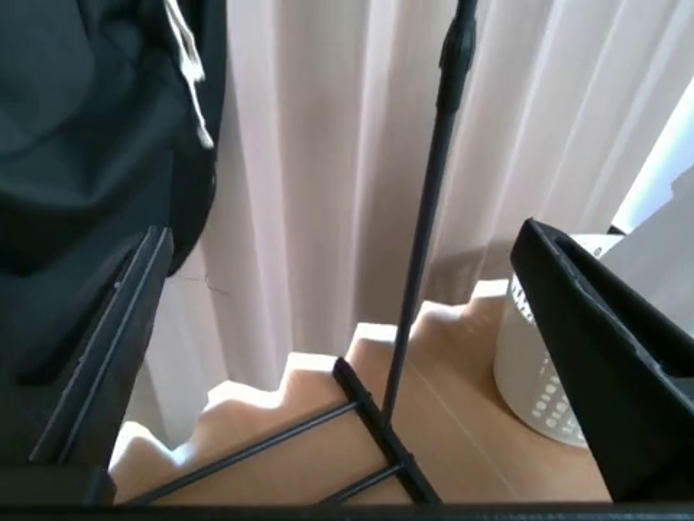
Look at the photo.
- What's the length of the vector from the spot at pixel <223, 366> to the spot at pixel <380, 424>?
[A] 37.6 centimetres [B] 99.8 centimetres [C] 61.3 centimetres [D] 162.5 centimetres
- A
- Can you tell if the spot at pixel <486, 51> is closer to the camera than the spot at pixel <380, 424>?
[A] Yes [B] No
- A
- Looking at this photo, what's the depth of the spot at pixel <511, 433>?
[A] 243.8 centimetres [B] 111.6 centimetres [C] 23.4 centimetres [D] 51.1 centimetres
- B
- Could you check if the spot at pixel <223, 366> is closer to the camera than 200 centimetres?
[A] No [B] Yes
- B
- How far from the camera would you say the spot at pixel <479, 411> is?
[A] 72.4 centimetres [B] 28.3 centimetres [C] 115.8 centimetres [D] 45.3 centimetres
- C
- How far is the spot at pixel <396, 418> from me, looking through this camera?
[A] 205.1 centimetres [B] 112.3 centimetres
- B
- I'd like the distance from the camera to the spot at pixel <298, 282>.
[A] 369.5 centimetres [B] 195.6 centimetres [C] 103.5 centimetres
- C
